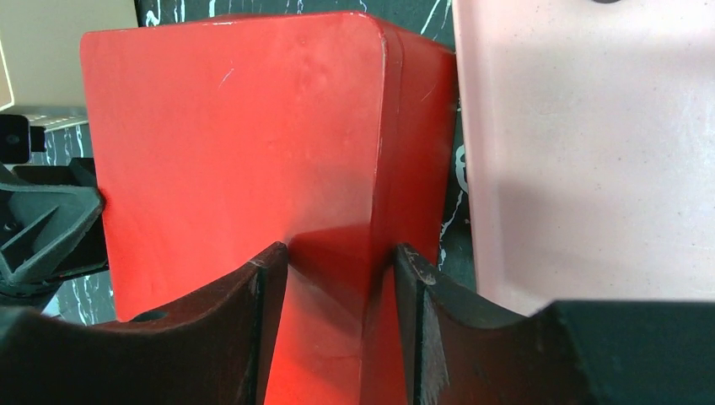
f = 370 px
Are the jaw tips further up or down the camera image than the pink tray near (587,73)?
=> down
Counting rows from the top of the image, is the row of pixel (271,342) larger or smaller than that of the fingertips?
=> larger
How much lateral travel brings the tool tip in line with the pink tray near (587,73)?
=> right: 4 in
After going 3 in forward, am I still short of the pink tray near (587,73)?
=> nope
